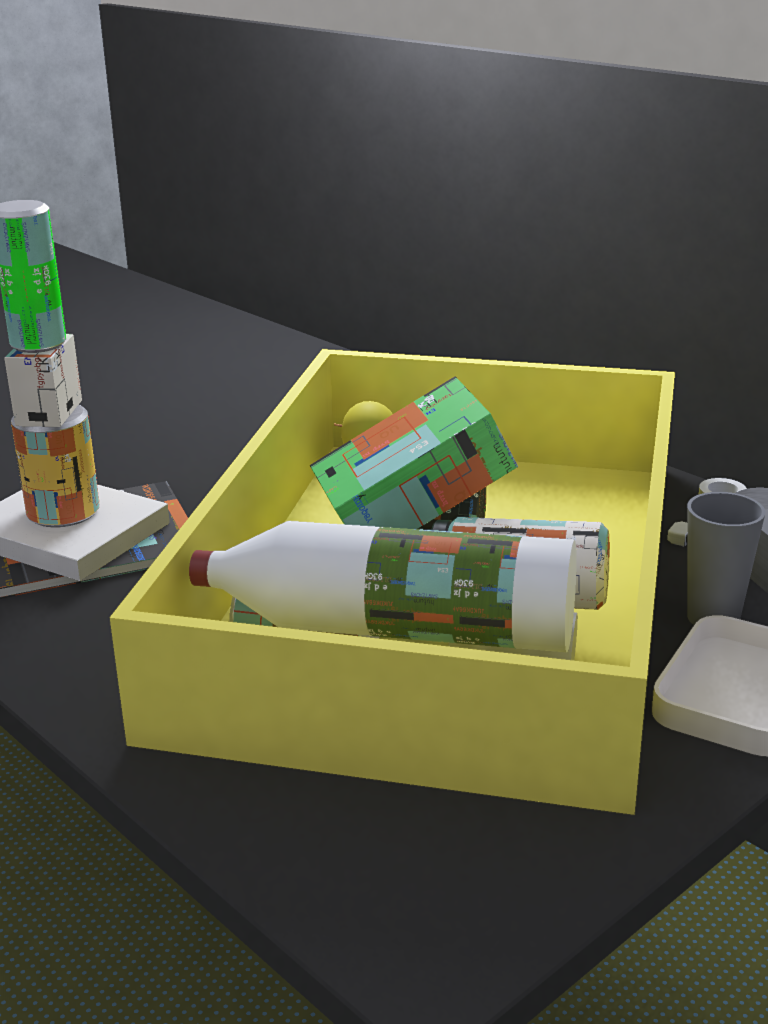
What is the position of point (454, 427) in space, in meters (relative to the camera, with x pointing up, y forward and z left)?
(0.077, 1.170, -0.064)

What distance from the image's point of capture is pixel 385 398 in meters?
1.491

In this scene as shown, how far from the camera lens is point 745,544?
1118 mm

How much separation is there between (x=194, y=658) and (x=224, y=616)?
223 millimetres

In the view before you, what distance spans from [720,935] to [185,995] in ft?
2.348

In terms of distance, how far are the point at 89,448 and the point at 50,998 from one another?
799mm

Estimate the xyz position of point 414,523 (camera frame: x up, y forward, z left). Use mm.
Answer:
(-11, 1188, -28)

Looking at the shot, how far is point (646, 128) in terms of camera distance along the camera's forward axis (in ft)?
5.354

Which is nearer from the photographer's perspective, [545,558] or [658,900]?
[658,900]

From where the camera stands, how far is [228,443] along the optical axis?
5.105 ft

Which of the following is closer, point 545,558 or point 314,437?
point 545,558

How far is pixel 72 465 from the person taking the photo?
49.86 inches

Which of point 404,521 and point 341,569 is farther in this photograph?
point 404,521

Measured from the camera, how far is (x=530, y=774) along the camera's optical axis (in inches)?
37.48

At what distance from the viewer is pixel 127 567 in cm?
127.7

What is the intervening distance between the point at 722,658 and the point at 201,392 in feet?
2.763

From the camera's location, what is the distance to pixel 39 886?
184.3cm

